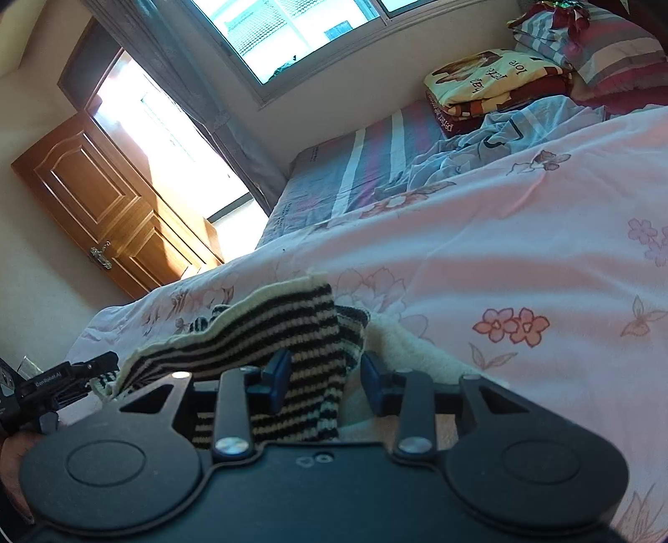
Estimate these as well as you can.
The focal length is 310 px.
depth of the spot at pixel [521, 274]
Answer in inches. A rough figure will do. Depth: 6 inches.
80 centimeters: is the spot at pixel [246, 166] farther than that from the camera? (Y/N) Y
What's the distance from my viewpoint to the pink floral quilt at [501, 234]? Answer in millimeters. It's roughly 174 millimeters from the lens.
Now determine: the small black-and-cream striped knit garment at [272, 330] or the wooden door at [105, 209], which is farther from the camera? The wooden door, by depth.
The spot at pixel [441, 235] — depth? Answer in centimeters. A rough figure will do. Approximately 20 centimeters.
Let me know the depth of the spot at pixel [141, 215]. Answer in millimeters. Somewhere near 1963 millimeters.
